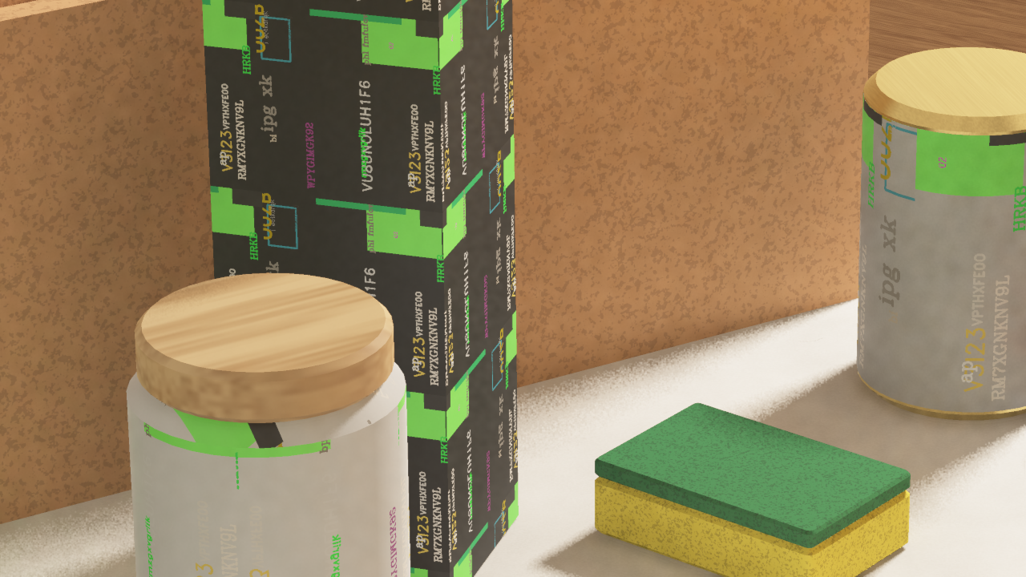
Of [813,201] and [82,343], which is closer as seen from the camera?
[82,343]

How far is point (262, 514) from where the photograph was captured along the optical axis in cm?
110.9

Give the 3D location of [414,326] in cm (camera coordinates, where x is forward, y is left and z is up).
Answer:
(123.8, 3.0, -1.1)

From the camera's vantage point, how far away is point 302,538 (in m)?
1.11

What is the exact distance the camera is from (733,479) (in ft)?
4.25

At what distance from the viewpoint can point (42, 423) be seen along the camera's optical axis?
52.23 inches

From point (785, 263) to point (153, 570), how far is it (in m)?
0.40

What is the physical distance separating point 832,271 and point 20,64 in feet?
1.12

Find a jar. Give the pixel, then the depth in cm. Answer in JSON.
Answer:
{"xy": [268, 433], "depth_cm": 110.3}

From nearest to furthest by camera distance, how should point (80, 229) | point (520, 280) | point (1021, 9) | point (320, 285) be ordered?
point (320, 285) → point (80, 229) → point (520, 280) → point (1021, 9)

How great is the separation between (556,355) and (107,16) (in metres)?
0.23

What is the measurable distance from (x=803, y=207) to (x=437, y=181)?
276 millimetres

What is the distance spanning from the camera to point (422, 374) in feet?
4.08

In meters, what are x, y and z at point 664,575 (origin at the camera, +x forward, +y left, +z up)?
(1.293, -0.047, -0.090)

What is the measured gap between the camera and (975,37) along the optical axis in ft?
13.06

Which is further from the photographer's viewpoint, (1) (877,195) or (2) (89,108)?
(1) (877,195)

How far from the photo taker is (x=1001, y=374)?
138.4 cm

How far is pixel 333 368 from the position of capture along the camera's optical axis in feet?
3.62
